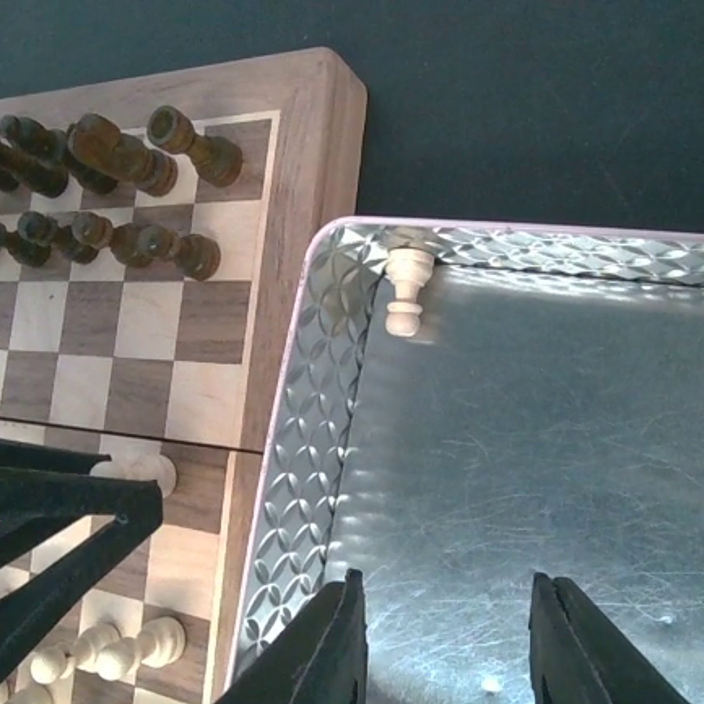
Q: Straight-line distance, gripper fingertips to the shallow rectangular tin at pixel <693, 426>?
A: 11.7 cm
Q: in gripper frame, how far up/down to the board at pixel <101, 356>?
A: down 2.3 cm
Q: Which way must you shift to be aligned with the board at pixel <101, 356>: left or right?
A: left
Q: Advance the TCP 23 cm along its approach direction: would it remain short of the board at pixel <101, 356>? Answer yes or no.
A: no
